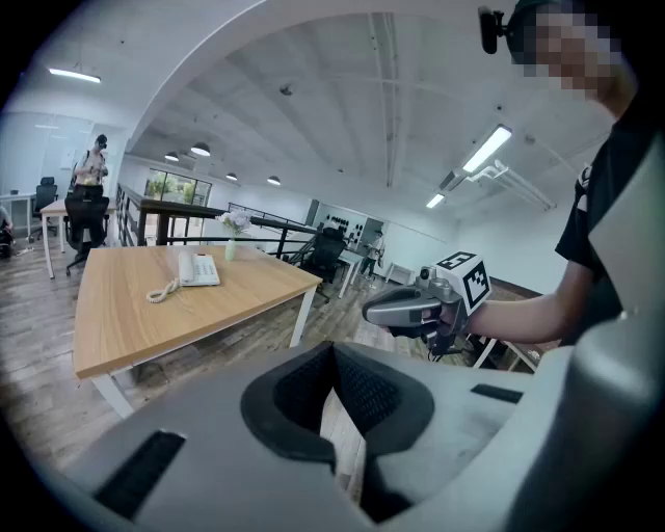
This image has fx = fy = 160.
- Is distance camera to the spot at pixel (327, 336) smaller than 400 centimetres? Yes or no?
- Yes
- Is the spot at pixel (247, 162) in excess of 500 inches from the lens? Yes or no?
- No
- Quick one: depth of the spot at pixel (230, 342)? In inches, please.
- Looks like 45.6 inches.
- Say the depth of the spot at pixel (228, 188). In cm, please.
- It's 606.2 centimetres away.
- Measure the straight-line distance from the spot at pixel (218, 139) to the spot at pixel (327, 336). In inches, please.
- It comes to 261.5 inches.
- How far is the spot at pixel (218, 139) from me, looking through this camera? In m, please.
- Roughly 3.768 metres.
